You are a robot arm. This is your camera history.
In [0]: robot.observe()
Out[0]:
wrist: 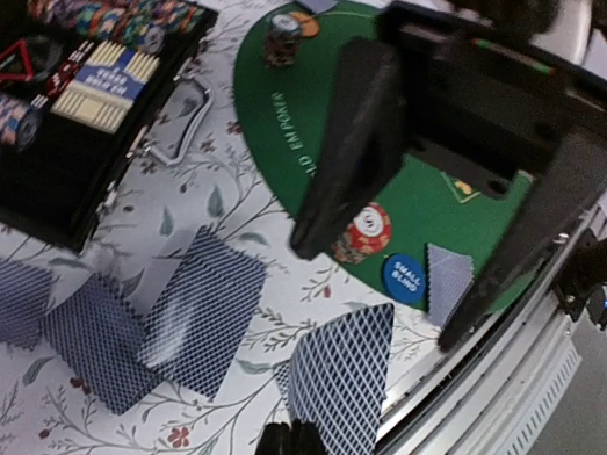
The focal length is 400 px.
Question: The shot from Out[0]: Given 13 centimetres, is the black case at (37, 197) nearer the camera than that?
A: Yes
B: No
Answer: B

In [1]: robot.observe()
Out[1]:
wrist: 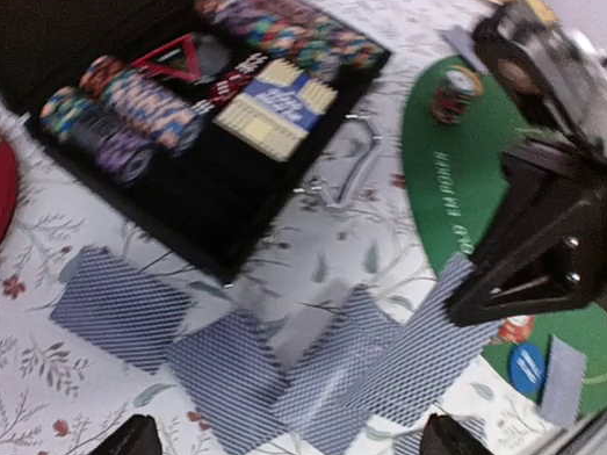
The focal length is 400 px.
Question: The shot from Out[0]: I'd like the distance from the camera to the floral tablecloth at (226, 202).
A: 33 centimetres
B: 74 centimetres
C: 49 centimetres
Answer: A

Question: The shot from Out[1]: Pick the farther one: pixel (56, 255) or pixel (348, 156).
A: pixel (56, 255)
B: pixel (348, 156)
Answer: B

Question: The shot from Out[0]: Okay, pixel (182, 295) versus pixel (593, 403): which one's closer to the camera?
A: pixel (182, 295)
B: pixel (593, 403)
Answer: A

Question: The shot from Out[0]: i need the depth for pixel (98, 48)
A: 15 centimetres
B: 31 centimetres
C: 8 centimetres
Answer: B

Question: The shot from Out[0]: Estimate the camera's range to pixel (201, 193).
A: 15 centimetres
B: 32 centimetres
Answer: B

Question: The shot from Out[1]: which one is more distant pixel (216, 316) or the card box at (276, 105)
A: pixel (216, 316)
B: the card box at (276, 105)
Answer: B

